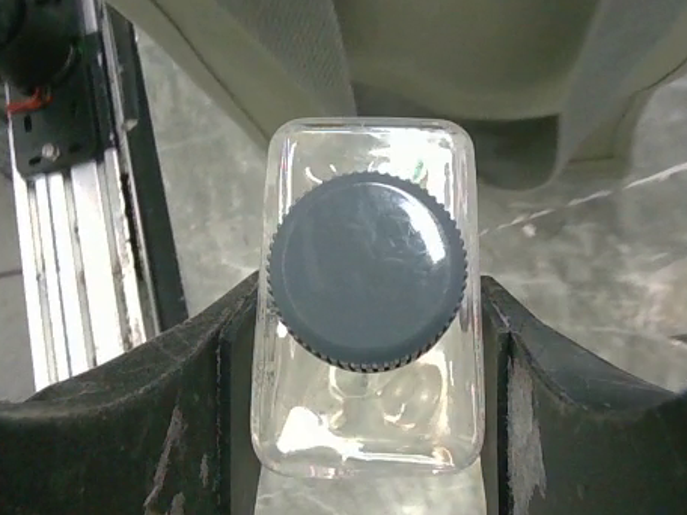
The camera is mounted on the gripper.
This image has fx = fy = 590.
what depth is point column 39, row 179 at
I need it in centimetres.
49.9 centimetres
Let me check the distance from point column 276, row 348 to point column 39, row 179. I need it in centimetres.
45.1 centimetres
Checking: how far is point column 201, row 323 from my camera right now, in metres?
0.108 metres
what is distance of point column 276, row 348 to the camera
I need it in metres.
0.120 metres
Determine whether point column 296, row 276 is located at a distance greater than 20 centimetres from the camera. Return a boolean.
false
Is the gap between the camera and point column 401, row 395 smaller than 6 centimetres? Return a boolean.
false
